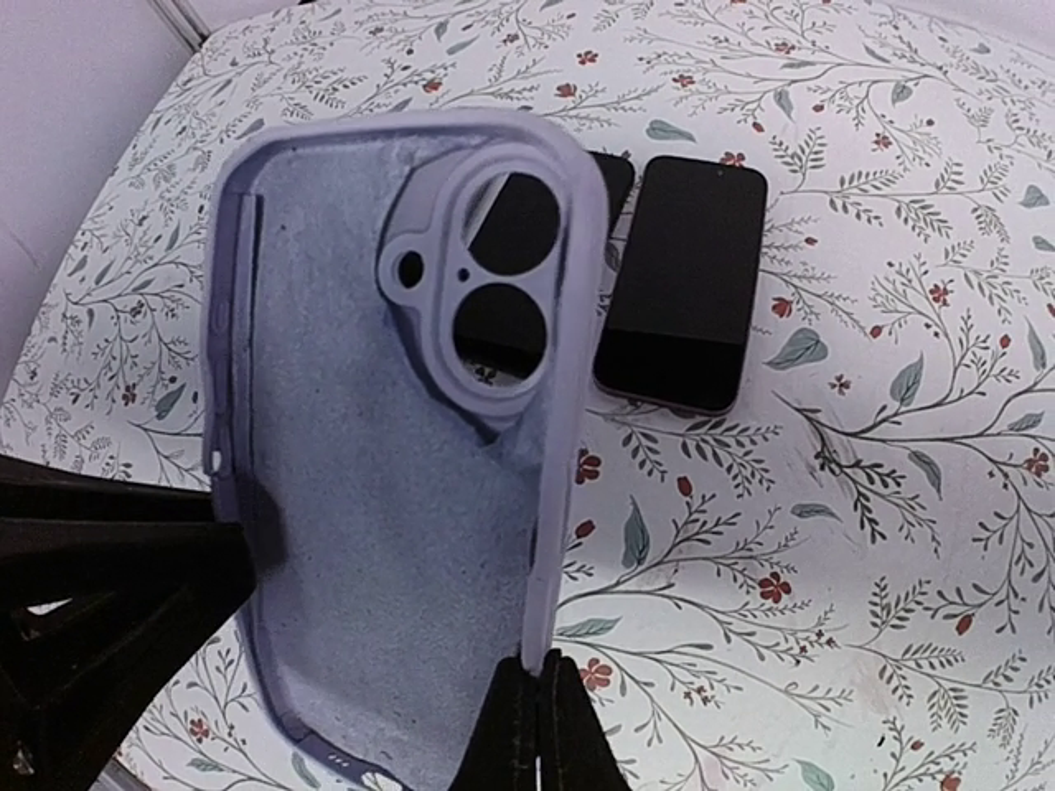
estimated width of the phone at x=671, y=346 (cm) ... 6.8
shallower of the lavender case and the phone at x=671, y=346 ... lavender case
